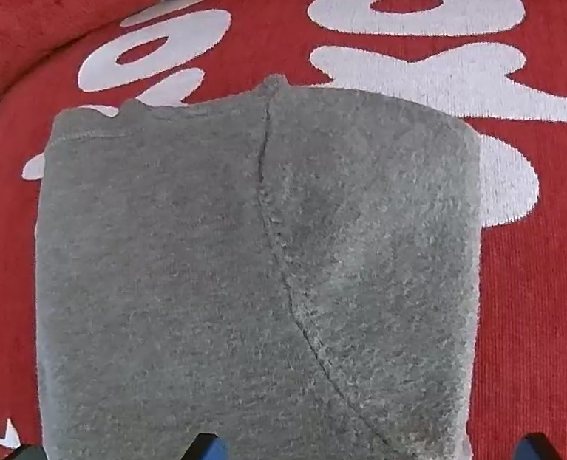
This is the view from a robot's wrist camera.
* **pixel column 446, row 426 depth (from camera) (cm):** 15.1
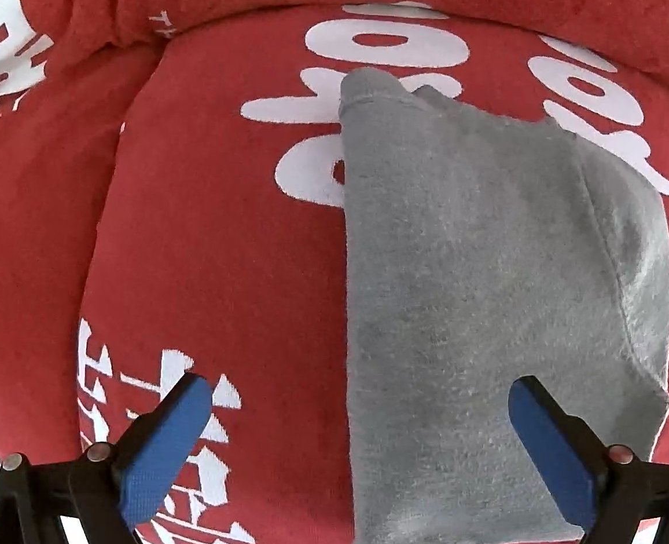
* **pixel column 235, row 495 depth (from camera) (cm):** 20.6
